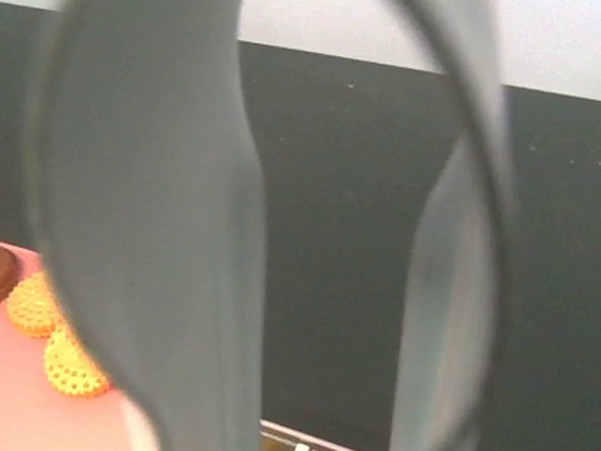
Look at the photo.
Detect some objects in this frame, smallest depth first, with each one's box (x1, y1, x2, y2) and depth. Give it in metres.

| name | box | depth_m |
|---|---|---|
| round yellow cookie | [43, 325, 111, 398] | 0.343 |
| round yellow cookie | [6, 271, 62, 338] | 0.376 |

